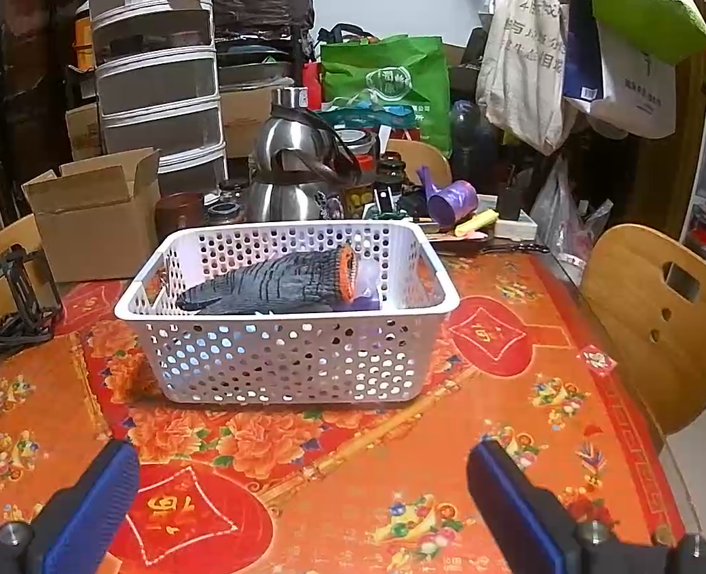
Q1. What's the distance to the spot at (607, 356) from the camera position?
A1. 0.483 meters

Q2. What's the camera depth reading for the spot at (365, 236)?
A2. 0.518 meters

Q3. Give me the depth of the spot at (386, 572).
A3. 0.254 meters

